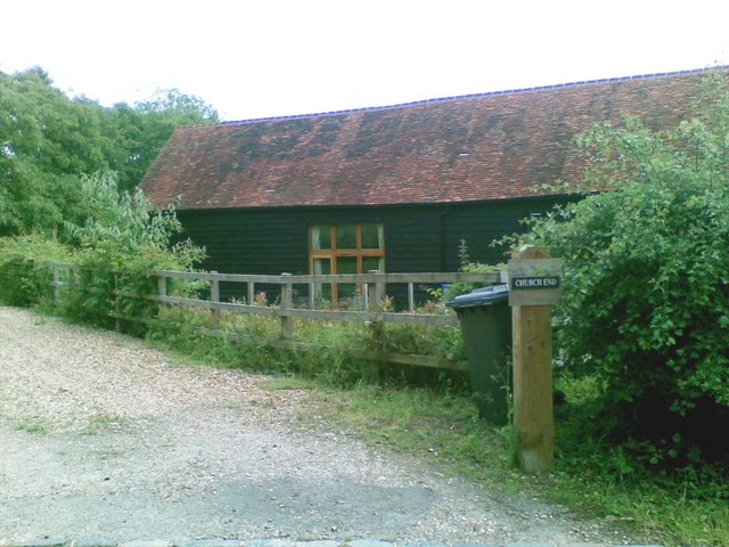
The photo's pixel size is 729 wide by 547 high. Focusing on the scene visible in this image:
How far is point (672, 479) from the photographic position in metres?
5.46

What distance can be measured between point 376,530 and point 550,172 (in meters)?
14.1

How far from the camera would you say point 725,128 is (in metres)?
5.91

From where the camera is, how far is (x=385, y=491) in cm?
536

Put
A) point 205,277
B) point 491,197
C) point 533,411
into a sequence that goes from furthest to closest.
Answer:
1. point 491,197
2. point 205,277
3. point 533,411

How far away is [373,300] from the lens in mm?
8766

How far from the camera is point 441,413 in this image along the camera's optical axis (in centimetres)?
738

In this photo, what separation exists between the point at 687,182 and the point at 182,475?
4308 mm

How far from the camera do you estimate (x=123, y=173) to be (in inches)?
1582

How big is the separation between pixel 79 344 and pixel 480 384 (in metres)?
8.19

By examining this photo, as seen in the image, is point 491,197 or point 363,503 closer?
point 363,503

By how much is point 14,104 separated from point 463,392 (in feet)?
101

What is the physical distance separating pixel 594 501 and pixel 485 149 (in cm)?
1523

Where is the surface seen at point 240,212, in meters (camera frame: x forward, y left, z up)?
(21.84, 3.48, 1.71)

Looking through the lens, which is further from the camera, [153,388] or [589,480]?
[153,388]

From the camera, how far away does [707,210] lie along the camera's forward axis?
5.40m

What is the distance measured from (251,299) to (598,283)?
21.6 ft

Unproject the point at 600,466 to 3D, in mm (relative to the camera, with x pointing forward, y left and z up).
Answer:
(5629, -1713, -1400)

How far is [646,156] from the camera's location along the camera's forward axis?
5.98 metres

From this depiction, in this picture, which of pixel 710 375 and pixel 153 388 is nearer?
pixel 710 375

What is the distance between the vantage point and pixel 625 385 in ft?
18.4

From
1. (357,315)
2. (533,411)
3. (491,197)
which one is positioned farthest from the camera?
(491,197)

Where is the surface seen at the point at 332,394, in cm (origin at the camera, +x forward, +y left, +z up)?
(847, 35, -132)
